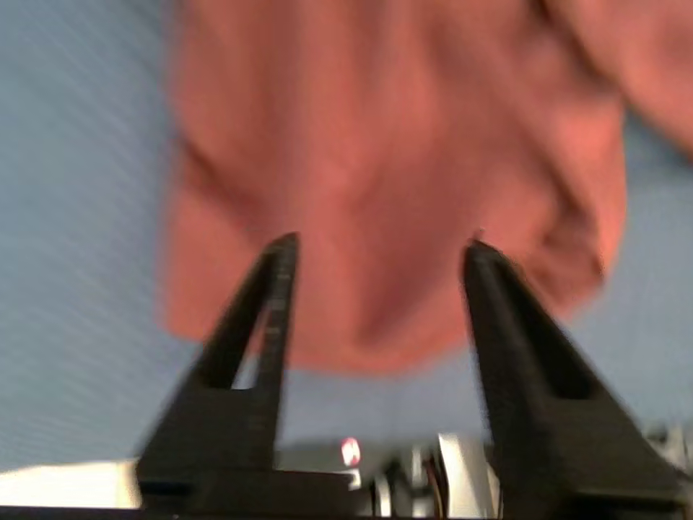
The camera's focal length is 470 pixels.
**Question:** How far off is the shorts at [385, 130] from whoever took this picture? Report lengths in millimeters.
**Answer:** It's 201 millimeters away.

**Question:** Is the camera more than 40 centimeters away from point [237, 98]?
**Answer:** no

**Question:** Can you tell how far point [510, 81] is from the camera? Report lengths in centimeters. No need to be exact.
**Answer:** Roughly 22 centimeters.

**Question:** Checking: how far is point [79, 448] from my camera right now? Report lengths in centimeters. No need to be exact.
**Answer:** Estimated at 22 centimeters.

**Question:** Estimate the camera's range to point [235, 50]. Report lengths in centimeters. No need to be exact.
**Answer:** It's roughly 19 centimeters from the lens.

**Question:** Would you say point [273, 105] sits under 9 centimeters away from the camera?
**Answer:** no

